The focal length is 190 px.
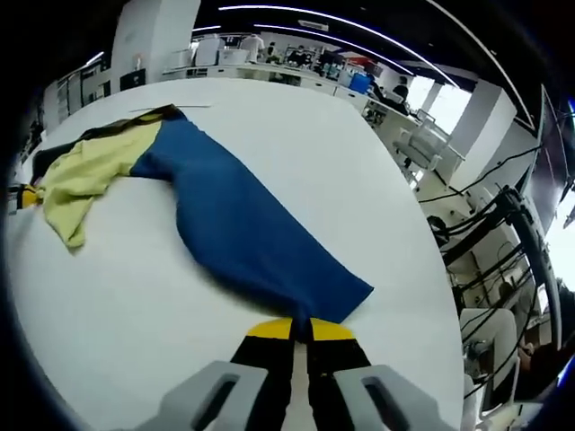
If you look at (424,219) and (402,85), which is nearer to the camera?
(424,219)

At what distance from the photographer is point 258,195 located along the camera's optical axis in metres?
0.175

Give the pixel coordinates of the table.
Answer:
(117, 305)

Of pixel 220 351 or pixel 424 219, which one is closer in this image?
pixel 220 351

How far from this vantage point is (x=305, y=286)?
129mm

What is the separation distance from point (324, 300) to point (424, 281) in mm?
128

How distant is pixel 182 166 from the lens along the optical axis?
0.167 meters

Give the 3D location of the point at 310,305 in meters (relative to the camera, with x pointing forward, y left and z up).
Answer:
(0.120, -0.009, -0.051)

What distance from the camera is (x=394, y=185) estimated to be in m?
0.286

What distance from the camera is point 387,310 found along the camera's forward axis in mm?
139

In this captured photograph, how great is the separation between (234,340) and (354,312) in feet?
0.294

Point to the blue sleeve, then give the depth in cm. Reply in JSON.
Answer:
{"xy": [252, 242], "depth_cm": 14.1}

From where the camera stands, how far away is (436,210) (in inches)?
75.68

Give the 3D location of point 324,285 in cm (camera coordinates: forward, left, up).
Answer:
(13.2, -2.0, -4.1)

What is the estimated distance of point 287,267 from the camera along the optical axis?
0.441ft

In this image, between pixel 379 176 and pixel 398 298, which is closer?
pixel 398 298

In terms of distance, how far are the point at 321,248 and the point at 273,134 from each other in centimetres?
23.5

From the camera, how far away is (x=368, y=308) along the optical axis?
0.137 m

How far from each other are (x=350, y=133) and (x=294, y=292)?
414 mm
